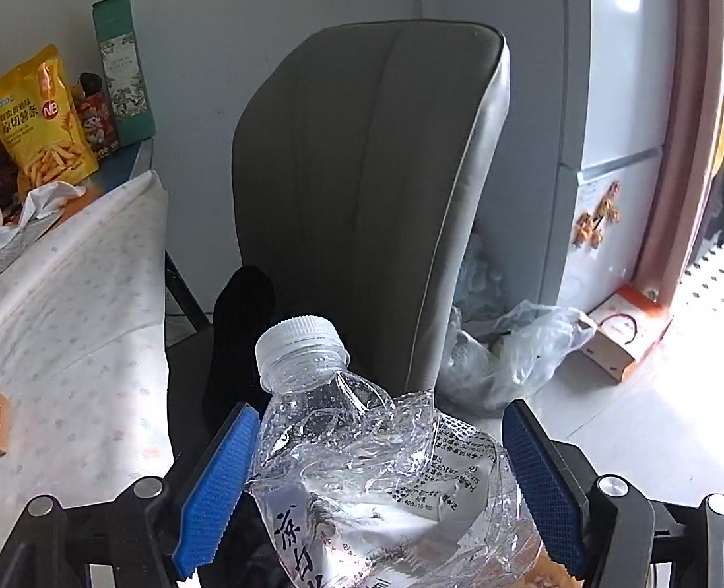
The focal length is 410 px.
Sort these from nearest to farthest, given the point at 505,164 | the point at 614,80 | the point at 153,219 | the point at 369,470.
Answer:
1. the point at 369,470
2. the point at 153,219
3. the point at 614,80
4. the point at 505,164

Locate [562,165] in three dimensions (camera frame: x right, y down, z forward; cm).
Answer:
(41.7, -27.1, 74.8)

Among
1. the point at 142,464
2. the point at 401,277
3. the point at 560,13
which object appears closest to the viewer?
the point at 142,464

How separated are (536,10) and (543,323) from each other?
0.676 m

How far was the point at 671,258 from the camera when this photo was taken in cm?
95.5

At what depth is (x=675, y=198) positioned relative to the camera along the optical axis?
876 mm

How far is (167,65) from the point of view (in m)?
0.768

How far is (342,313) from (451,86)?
37.8 cm

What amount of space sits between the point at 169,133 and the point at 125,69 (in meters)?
0.217

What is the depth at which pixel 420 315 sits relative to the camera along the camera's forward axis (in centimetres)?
32.8

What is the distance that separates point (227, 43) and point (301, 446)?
991mm

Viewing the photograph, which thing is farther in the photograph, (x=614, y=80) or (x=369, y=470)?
(x=614, y=80)

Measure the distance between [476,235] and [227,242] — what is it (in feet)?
2.232

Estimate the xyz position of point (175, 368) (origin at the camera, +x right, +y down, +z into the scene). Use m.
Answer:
(-0.312, 0.122, 0.619)

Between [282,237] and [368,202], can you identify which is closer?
[368,202]

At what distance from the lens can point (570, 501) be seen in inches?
2.65

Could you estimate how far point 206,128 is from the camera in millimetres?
900

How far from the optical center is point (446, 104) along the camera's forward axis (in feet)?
1.034

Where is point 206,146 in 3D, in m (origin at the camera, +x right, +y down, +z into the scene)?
(-0.393, -0.370, 0.923)

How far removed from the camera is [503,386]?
89.6 cm

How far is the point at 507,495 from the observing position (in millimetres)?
99

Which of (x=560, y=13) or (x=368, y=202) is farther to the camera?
(x=560, y=13)

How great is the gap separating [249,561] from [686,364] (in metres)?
1.297
